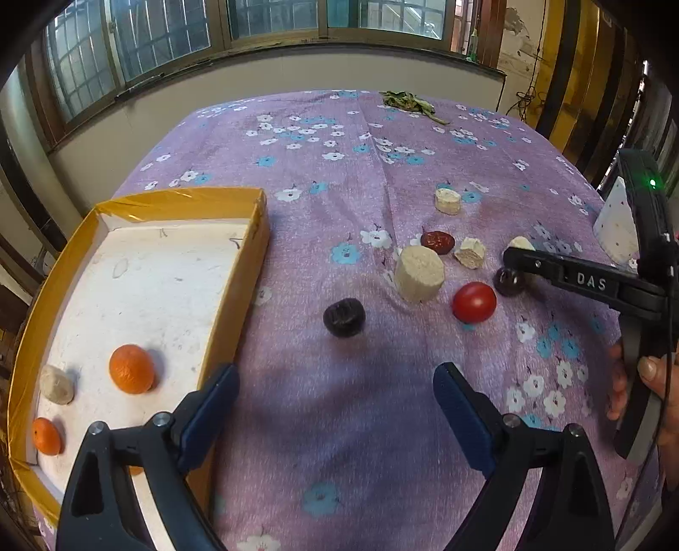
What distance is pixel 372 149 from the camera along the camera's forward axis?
0.974 ft

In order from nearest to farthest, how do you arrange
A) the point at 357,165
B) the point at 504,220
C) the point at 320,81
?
the point at 504,220, the point at 357,165, the point at 320,81

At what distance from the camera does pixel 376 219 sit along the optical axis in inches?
8.49

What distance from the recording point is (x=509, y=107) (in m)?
0.904

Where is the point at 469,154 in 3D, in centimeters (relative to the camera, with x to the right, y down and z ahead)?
(20.1, -20.6, 31.3)

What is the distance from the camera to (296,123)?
0.359 meters

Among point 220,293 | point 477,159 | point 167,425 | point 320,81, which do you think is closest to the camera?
point 167,425

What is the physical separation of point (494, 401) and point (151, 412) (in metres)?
0.231

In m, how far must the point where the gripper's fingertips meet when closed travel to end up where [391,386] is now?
0.045

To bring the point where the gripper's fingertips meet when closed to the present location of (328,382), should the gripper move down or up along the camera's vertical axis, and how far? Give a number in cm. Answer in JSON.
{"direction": "down", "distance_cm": 2.0}

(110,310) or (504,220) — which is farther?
(504,220)

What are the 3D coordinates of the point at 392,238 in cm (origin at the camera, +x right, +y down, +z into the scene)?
(4.7, -4.4, 20.6)

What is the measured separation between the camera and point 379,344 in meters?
0.164

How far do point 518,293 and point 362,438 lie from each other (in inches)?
6.21

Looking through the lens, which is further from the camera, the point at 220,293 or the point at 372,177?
the point at 372,177

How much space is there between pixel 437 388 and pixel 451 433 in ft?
0.182

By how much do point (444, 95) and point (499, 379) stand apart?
1.339 m

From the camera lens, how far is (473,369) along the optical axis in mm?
150

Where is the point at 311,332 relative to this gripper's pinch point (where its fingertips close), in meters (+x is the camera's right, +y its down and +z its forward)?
(-0.015, -0.008, 0.039)

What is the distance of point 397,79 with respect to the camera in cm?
86.6

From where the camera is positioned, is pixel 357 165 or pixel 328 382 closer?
pixel 328 382

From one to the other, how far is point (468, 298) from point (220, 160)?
0.336 metres

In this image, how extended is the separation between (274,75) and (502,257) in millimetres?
1191

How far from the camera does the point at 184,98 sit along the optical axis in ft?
2.694

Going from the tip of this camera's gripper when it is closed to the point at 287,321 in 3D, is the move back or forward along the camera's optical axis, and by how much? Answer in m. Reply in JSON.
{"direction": "forward", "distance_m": 0.044}

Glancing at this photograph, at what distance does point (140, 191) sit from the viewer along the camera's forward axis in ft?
0.902

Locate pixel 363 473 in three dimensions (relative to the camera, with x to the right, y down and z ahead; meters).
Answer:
(0.016, 0.102, 0.121)
